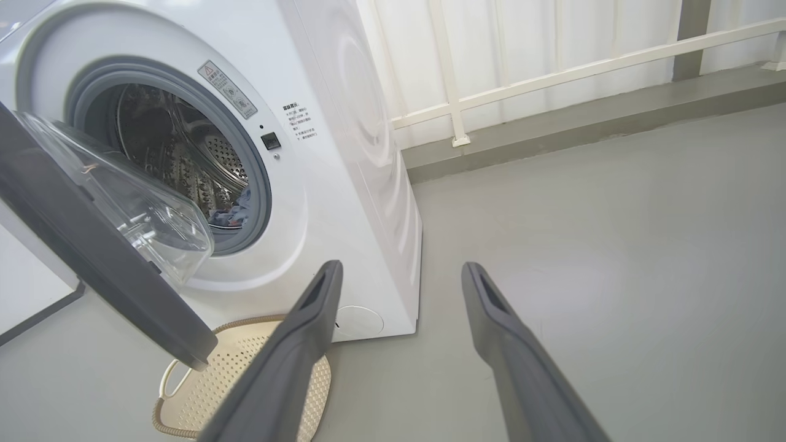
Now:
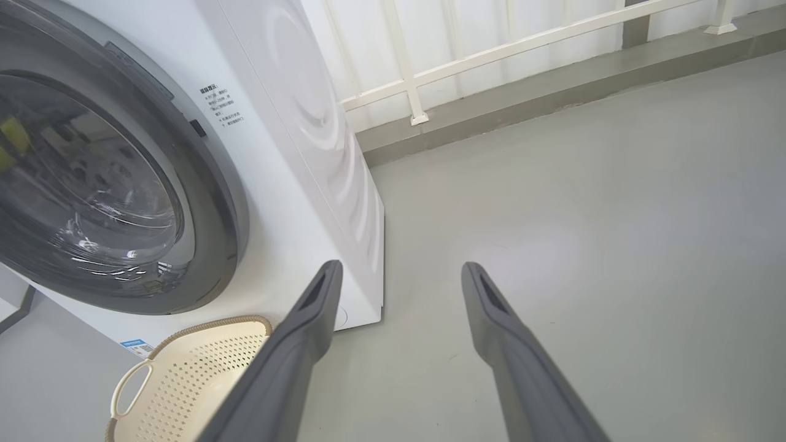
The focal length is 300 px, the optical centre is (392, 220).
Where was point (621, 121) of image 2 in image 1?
[670, 154]
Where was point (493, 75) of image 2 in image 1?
[537, 102]
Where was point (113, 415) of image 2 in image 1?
[161, 395]
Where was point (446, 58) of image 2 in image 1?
[491, 84]
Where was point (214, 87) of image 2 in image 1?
[295, 105]
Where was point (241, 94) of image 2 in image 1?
[317, 112]
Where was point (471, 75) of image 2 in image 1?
[515, 101]
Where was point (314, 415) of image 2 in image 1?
[346, 419]
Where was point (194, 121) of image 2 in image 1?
[271, 134]
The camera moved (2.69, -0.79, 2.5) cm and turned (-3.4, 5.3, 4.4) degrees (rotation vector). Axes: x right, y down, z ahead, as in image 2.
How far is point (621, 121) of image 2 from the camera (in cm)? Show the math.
In image 1: (670, 154)
Lens distortion: too large to triangulate
Depth by eye ≈ 78.5 cm
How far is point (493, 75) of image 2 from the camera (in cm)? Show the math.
In image 1: (537, 102)
Lens distortion: small
Without the rotation = (537, 102) rotated by (3.4, -5.3, -4.4) degrees = (498, 76)
Parallax in x = 498 - 493 = 5 px, too small to triangulate
Depth by eye ≈ 106.3 cm
